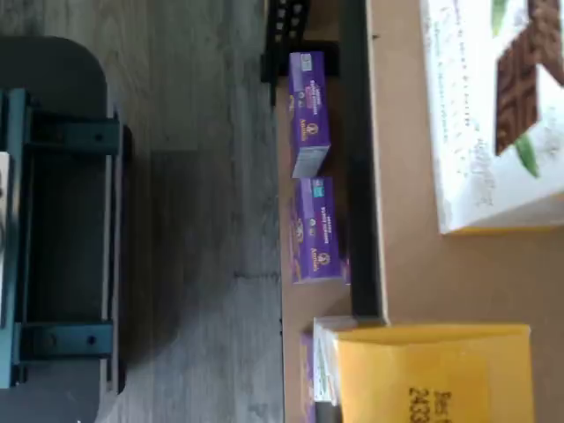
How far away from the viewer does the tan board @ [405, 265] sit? About 263 millimetres
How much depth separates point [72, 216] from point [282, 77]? About 322 millimetres
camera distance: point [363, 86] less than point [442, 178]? No
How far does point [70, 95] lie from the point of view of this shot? About 653 millimetres
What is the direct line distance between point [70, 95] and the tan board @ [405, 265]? About 538 millimetres
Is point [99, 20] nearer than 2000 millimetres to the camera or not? Yes
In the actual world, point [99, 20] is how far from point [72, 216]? About 549 millimetres
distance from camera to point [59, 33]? About 1012 millimetres
